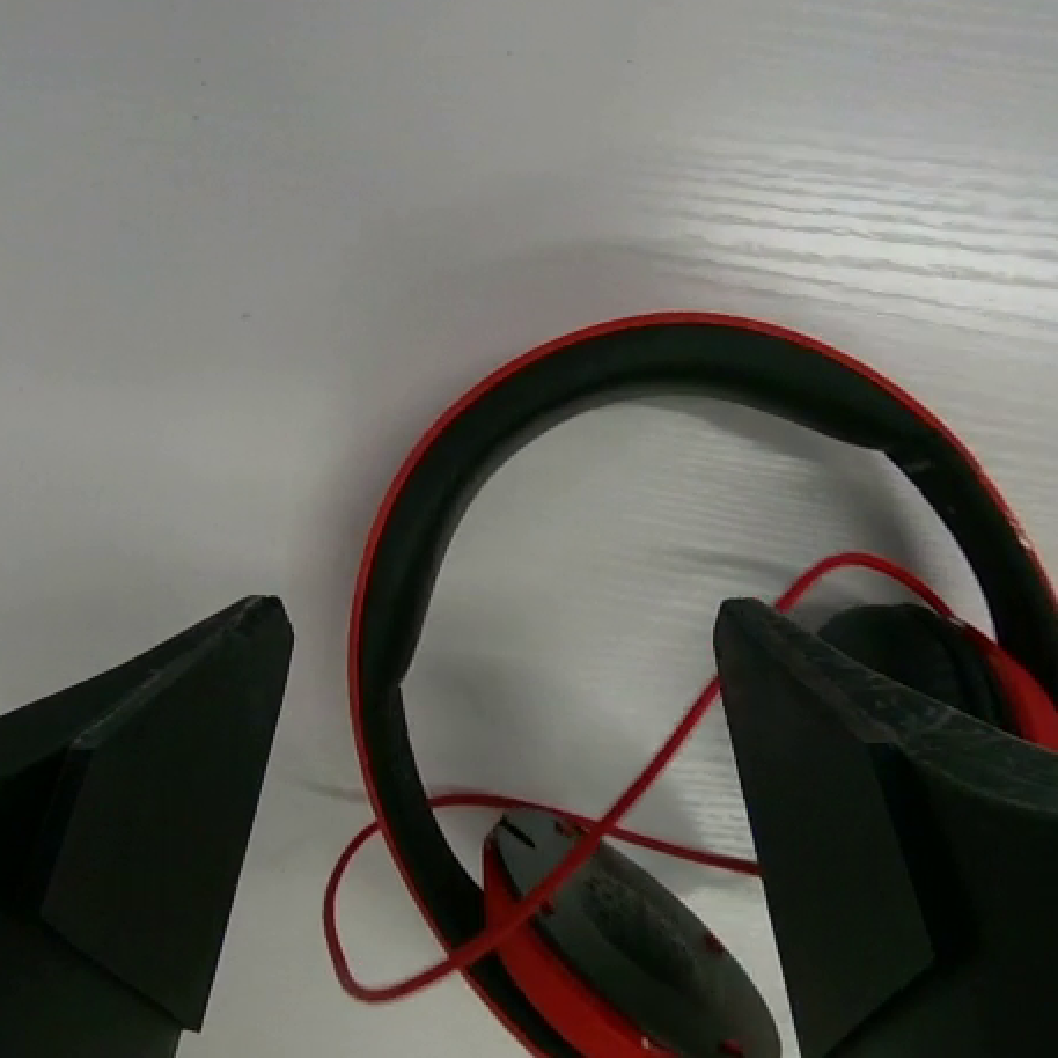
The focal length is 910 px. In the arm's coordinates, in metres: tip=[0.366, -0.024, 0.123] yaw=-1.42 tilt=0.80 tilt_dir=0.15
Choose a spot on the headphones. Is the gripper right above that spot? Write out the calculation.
Headphones: pixel (614, 971)
Spot straight below the gripper: (509, 540)
Error right in the picture ≈ 0.024 m
Error up in the picture ≈ -0.088 m
Picture right, in the arm's axes = (cos(yaw), sin(yaw)) = (cos(-1.42), sin(-1.42)) = (0.150, -0.989)
Picture up, in the arm's axes = (-sin(yaw), cos(yaw)) = (0.989, 0.150)
Move = error right × picture right + error up × picture up = 0.024 × (0.150, -0.989) + (-0.088) × (0.989, 0.150) = (-0.083, -0.037) m
Goal = tip + move = (0.366, -0.024) + (-0.083, -0.037) = (0.283, -0.061) m
Length of the move = √((-0.083)² + (-0.037)²) = 0.091 m
Lined up (within 0.02 m)? 0.091 ≥ 0.02, so no
